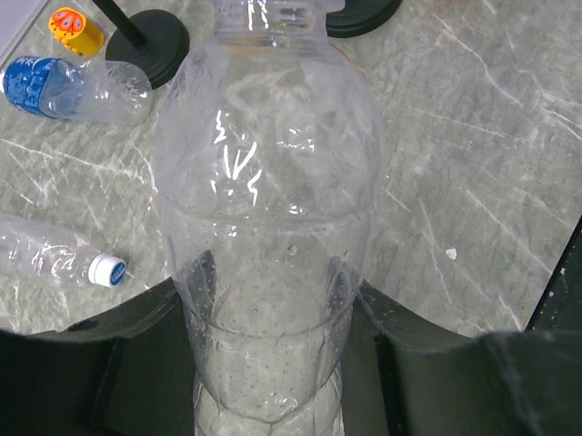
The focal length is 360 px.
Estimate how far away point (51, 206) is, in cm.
42.0
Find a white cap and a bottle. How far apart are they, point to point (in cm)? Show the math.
White cap: at (107, 268), depth ≈ 34.7 cm
Bottle: at (107, 91), depth ≈ 37.7 cm
Offset in the image plane ≈ 18.6 cm
Depth offset = 37.7 − 34.7 = 3.0 cm
Straight-line distance = √(offset in the image plane² + depth offset²) = √(18.6² + 3.0²) = 18.8 cm
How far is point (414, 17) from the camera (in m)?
0.364
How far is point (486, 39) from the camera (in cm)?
33.9
